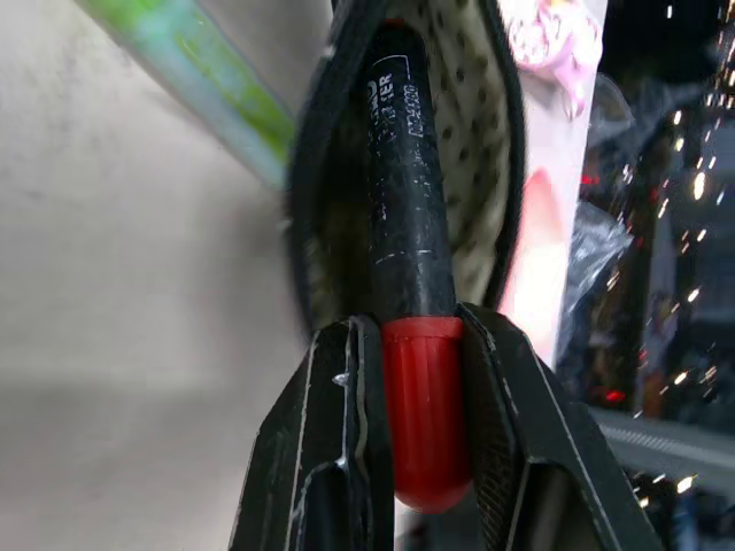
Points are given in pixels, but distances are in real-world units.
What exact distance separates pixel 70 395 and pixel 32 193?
0.058 meters

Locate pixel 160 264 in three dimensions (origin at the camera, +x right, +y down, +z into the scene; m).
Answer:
(-0.068, -0.004, 0.151)

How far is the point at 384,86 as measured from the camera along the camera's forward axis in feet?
0.380

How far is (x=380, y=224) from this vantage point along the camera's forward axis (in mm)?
105

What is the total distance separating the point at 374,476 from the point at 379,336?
0.101 feet

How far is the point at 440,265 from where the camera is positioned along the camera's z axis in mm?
98

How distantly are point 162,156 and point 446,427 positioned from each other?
129 mm

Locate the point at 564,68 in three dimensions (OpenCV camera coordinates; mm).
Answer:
(174, -181, 389)

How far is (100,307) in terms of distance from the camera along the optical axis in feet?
0.445

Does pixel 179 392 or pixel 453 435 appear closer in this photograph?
pixel 453 435

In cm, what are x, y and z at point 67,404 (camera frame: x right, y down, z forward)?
(-8.6, 3.7, 12.9)

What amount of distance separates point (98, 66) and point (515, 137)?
125mm

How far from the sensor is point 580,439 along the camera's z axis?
60 mm

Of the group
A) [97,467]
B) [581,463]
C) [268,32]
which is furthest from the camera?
[268,32]

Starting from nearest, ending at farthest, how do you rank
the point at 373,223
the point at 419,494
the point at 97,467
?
the point at 419,494, the point at 373,223, the point at 97,467

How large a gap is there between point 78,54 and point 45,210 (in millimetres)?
47

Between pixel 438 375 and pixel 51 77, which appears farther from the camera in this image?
pixel 51 77

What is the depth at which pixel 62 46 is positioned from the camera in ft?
0.416

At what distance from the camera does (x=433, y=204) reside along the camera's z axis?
10.6 cm

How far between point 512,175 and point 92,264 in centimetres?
12.6

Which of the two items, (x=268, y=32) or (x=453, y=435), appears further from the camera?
(x=268, y=32)

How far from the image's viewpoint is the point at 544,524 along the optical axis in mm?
59

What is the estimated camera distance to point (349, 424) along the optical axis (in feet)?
0.205
